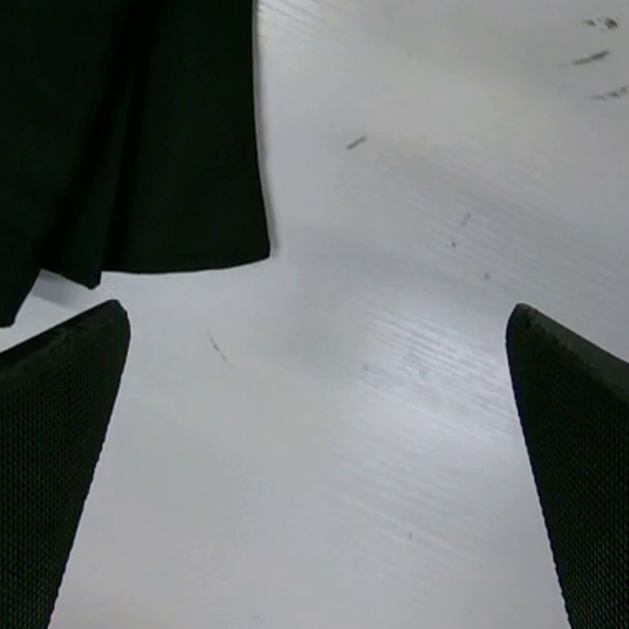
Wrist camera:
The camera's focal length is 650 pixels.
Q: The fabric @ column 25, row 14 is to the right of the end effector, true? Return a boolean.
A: false
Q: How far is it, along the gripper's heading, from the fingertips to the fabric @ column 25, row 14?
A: 10.3 cm
